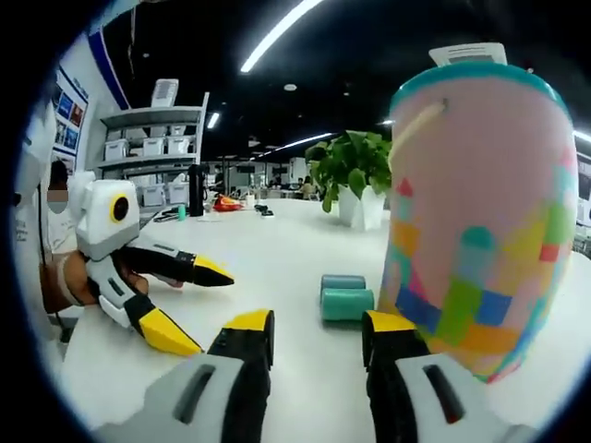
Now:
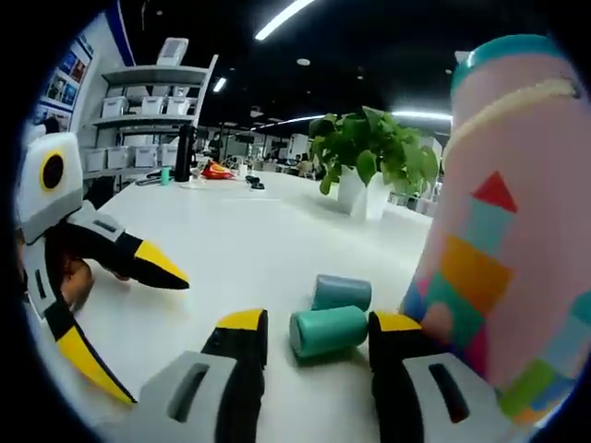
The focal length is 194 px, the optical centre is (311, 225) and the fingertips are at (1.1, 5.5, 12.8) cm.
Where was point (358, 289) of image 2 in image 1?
[355, 281]
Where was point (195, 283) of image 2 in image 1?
[236, 281]
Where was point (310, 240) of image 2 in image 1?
[317, 249]
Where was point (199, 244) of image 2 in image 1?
[229, 260]
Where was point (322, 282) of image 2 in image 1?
[326, 280]
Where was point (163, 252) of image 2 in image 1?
[212, 262]
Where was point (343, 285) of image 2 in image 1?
[342, 280]
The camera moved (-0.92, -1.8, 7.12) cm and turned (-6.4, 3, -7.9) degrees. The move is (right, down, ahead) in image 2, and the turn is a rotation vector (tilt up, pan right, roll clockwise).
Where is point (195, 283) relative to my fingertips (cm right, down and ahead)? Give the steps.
Match in image 1: (236, 281)
Lens distortion: too large to triangulate
Estimated depth ≈ 14.7 cm
Right of the camera ≈ -10.5 cm
Down from the camera ≈ 5.3 cm
Offset = (right, down, depth) - fingertips = (-10.5, 5.3, 14.7) - (1.1, 5.5, 12.8) = (-11.6, -0.2, 1.9) cm
Would the fingertips close on that exact spot? no
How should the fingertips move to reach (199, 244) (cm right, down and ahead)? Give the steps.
Match in image 1: (229, 260)
Lens distortion: too large to triangulate
Estimated depth ≈ 21.7 cm
Right of the camera ≈ -14.1 cm
Down from the camera ≈ 2.4 cm
Offset = (right, down, depth) - fingertips = (-14.1, 2.4, 21.7) - (1.1, 5.5, 12.8) = (-15.2, -3.1, 8.9) cm
Would the fingertips close on that exact spot? no
